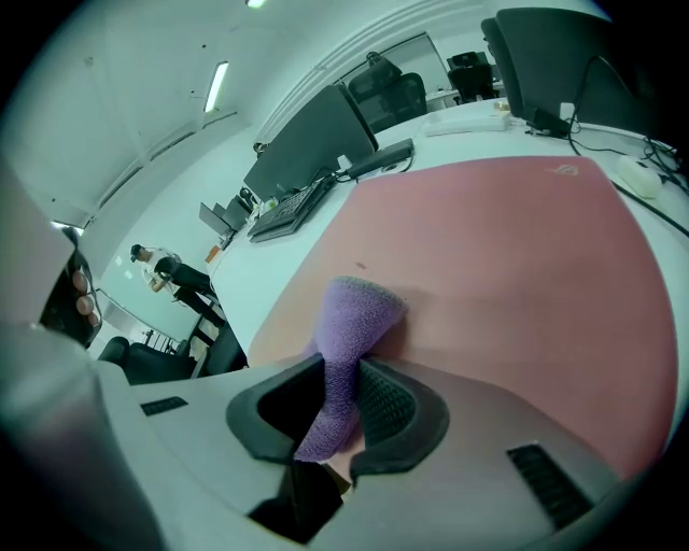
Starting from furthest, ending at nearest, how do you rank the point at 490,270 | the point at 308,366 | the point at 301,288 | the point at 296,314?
the point at 301,288, the point at 296,314, the point at 490,270, the point at 308,366

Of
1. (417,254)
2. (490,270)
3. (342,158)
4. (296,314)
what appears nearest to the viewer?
(490,270)

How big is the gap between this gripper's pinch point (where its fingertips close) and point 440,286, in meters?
0.102

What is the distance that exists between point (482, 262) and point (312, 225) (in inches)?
13.26

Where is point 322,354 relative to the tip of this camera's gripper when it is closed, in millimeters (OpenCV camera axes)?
(-5, -2, -11)

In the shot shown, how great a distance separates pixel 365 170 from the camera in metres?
0.393

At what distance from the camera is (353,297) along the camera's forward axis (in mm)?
101

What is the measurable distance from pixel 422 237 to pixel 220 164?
15.655ft

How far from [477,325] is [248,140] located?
534.1cm

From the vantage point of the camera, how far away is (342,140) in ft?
1.381

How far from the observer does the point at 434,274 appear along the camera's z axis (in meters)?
0.135

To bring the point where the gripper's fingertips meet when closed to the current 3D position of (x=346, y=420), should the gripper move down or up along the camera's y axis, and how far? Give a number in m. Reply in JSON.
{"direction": "down", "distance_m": 0.045}

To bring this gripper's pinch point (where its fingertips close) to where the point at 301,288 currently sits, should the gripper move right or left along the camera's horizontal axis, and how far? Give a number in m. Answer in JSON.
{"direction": "left", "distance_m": 0.051}

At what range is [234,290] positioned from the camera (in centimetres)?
43.0

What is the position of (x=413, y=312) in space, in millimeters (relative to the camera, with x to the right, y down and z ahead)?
(60, 33, 127)

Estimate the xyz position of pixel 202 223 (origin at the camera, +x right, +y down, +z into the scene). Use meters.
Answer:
(-3.031, -1.090, 2.845)

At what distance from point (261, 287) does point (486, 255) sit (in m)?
0.368

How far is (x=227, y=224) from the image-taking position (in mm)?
1370

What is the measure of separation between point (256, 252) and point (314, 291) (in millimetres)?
406

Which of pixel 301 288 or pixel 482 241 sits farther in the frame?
pixel 301 288

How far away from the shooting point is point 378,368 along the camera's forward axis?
7.9cm

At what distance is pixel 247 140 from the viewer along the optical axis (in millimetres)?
3194

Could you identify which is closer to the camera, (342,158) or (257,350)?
(257,350)

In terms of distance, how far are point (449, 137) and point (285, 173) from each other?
0.638 metres

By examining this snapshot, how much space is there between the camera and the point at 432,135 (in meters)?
0.346

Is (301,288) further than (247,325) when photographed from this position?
No

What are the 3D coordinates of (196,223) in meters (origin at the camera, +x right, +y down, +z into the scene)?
(-3.140, -1.079, 2.752)
